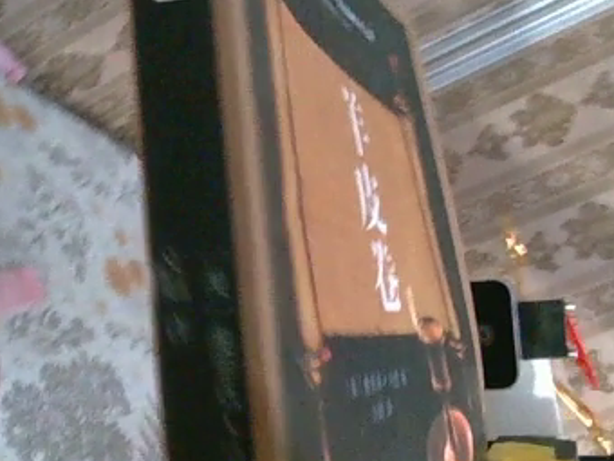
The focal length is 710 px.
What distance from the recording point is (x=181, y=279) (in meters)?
0.078

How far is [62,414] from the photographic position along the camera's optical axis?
1.555 ft

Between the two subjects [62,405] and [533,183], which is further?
[533,183]

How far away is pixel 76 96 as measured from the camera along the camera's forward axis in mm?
705

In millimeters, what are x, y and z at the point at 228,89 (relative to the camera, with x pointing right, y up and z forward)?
(-9, 17, 83)

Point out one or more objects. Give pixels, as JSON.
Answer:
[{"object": "dark book", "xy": [353, 196]}]

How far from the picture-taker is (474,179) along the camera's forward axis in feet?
2.765

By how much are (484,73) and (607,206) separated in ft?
0.695

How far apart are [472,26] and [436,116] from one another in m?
0.110

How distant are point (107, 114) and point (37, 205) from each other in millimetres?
221

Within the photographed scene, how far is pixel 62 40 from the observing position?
622mm

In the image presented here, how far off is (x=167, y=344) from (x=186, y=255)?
0.033ft

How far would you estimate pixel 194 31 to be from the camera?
0.085 metres

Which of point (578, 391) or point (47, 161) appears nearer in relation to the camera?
point (47, 161)

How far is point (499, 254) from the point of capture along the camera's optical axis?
0.816m

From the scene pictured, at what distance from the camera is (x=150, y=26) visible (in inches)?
3.38

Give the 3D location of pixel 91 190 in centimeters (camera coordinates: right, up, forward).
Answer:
(-20.4, 3.7, 65.5)

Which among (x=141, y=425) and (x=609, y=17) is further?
(x=609, y=17)
